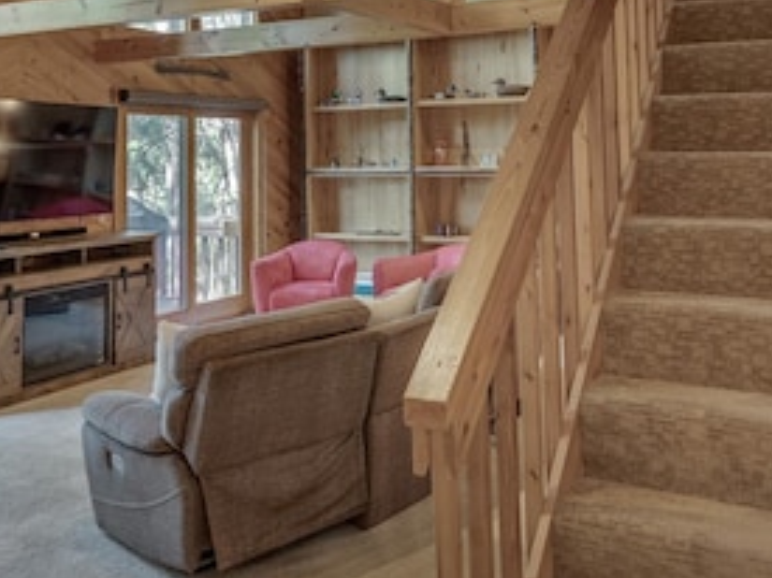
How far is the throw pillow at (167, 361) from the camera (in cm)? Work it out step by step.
Edges: (174, 322), (159, 401)
Physical size: about 28.5 cm
Apparent size = sqrt((174 - 159)^2 + (401 - 322)^2) = 80 px
Focal length: about 900 px
Depth = focal length * physical size / apparent size = 900 * 28.5 / 80 = 320.6 cm
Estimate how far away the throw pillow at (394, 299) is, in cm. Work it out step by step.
Edges: (368, 305), (424, 283)
Physical size: about 26.2 cm
Apparent size = sqrt((424 - 368)^2 + (305 - 283)^2) = 60 px
Depth = focal length * physical size / apparent size = 900 * 26.2 / 60 = 393.0 cm
